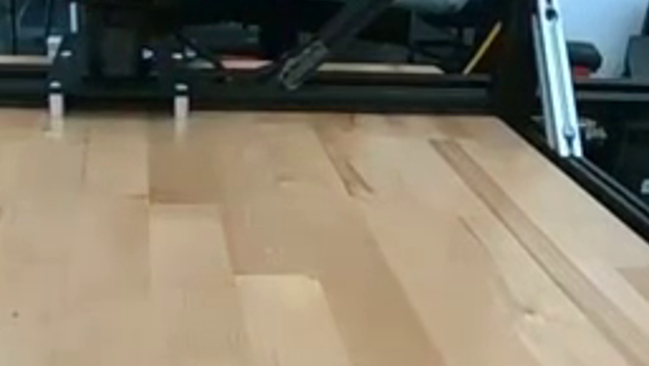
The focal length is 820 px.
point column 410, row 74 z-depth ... 90.9 cm
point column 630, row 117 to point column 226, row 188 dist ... 51.3 cm
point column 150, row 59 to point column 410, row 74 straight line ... 28.7 cm
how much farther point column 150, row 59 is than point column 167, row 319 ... 33.7 cm
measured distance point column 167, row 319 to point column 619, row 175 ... 66.8 cm
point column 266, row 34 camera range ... 116.5 cm
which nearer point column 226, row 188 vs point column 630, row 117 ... Point column 226, row 188
